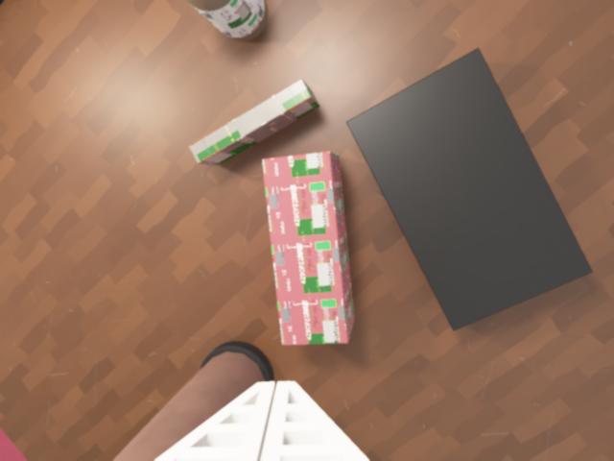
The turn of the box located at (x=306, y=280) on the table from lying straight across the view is 84 deg.
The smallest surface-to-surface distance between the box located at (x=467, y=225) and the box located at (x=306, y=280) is 25 mm.
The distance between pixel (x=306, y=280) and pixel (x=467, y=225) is 165 mm.
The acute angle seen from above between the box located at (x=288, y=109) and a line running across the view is 28 deg.
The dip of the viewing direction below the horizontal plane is 78 deg.
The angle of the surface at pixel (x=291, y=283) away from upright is 90 deg.
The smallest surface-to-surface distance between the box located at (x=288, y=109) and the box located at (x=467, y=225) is 41 mm.
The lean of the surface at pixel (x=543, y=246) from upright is 90 deg.
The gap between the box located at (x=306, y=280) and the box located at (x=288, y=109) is 33 mm.
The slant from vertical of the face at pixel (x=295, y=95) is 90 deg.
